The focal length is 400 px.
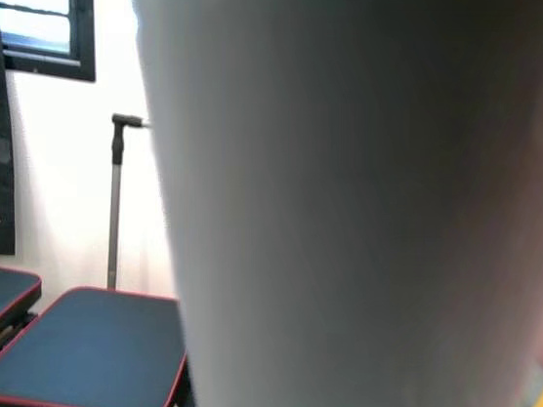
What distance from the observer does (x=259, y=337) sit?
0.206 ft

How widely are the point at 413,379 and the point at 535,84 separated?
1.85 inches

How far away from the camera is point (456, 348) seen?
0.06m

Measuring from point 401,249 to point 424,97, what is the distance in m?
0.03

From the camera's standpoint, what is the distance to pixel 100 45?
1044 mm

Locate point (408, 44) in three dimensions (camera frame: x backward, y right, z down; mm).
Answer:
(-45, 16, -18)

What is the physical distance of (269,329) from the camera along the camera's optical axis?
0.201ft

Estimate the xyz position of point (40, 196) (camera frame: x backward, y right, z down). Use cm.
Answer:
(-127.9, -76.5, -2.3)

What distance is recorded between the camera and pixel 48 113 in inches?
45.54

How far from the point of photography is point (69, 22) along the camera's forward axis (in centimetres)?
104.7

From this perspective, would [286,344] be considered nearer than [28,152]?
Yes

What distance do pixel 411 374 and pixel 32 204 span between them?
4.881ft

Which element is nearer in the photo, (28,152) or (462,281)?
(462,281)

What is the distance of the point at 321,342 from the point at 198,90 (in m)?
0.04

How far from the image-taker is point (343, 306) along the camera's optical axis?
0.06 meters

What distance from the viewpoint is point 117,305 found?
0.88 meters

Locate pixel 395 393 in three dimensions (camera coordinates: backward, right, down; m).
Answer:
(-0.063, 0.020, 0.031)

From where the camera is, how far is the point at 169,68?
0.06m

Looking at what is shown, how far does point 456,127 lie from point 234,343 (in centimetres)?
4.8
